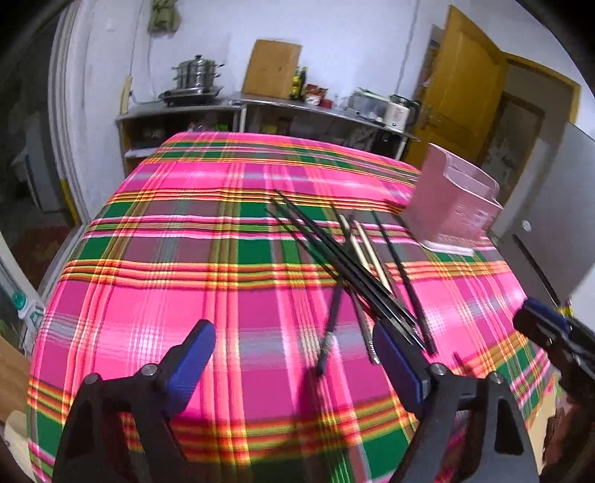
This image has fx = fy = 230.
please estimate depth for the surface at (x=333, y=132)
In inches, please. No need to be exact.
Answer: 57
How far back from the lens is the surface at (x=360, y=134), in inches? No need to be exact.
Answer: 58
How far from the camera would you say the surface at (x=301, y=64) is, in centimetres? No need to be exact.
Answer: 114
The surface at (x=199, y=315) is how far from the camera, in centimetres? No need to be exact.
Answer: 17
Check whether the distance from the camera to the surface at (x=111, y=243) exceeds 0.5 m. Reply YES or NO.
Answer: NO
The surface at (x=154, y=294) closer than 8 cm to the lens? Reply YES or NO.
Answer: NO
